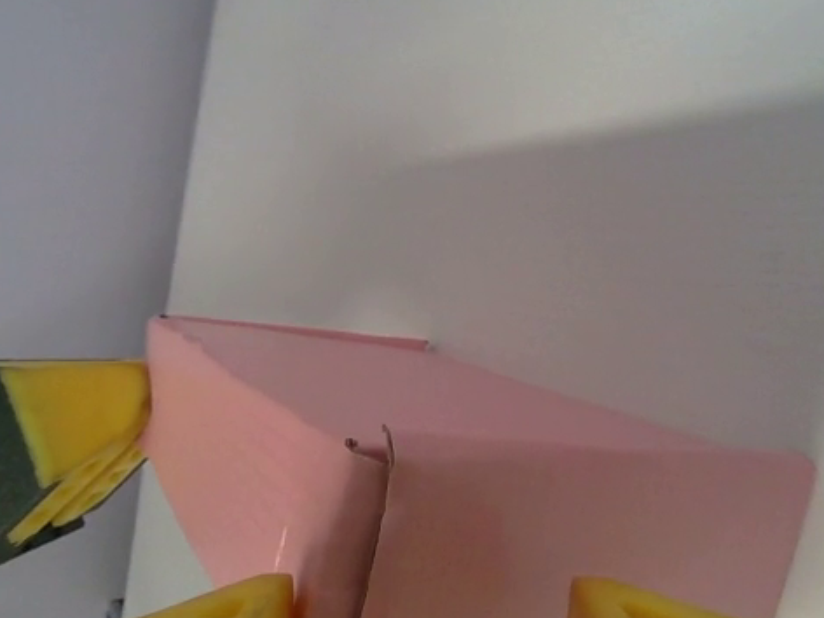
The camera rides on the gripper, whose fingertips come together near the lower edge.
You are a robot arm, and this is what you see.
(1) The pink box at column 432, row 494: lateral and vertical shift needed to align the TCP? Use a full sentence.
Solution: Pointing the fingers straight at the pink box at column 432, row 494 calls for a shift of 0.2 centimetres to the left and 1.8 centimetres up.
